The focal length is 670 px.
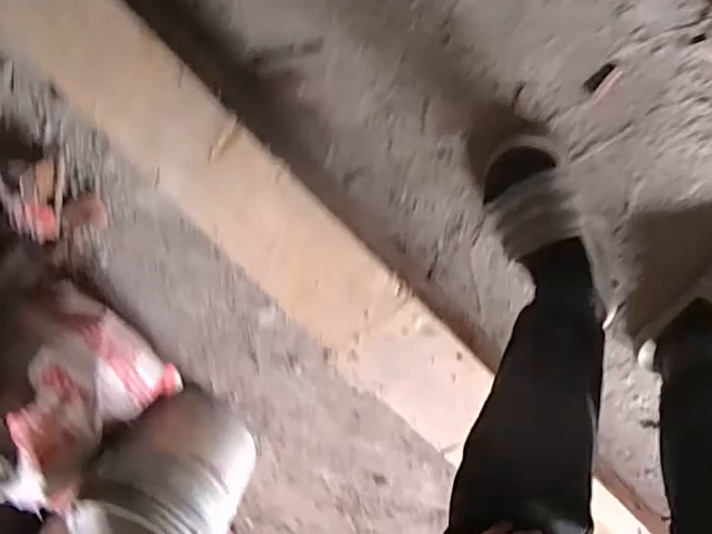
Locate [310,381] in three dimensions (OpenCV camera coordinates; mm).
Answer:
(-82, 198, 1161)

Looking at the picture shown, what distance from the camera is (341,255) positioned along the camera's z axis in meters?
0.877

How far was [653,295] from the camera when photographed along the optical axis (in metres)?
0.849

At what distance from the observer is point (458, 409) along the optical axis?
95.0 cm

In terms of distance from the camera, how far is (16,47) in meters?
1.013

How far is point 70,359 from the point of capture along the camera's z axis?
109.7cm

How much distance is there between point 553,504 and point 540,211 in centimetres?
35.1

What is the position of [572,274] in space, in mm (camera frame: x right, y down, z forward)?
(270, 6, 804)

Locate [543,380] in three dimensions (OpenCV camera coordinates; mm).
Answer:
(200, 121, 687)

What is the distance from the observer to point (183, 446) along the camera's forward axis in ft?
3.886

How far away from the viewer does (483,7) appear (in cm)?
75.1

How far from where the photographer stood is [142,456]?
47.19 inches

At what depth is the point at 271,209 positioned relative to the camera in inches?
34.39
